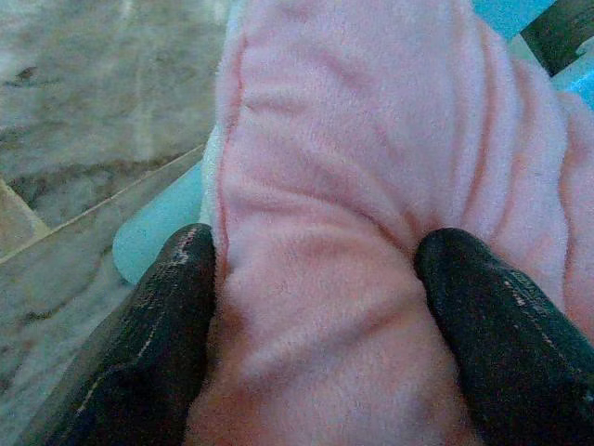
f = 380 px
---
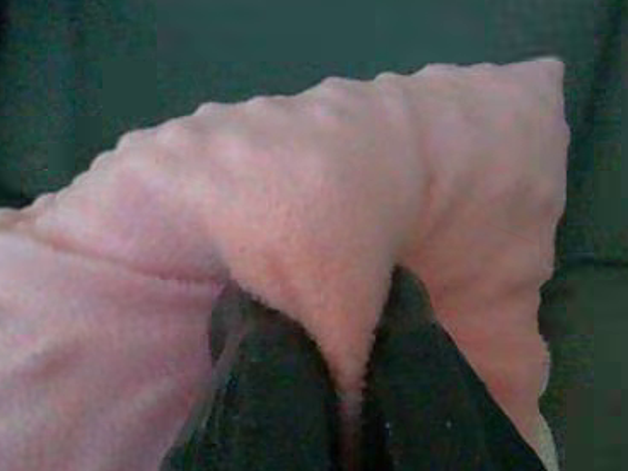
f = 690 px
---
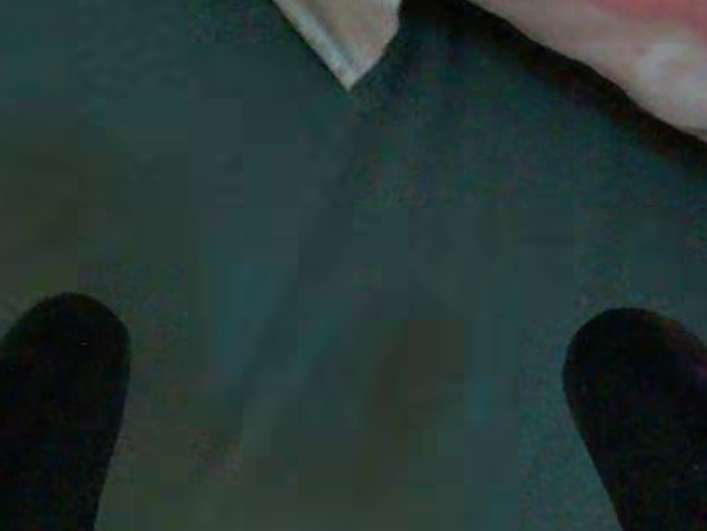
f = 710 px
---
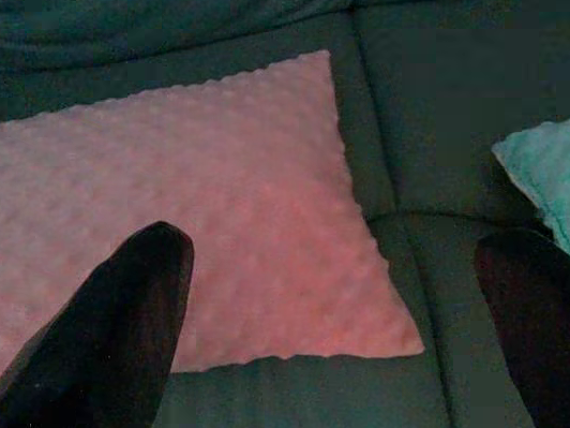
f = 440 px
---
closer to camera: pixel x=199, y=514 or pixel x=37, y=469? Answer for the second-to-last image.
Pixel x=37, y=469.
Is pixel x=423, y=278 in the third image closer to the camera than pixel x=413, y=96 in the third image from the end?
No.
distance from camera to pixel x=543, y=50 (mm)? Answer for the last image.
400 millimeters.
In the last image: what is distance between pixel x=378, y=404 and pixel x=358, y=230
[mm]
119 millimeters.
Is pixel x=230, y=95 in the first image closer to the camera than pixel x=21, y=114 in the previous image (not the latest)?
Yes.
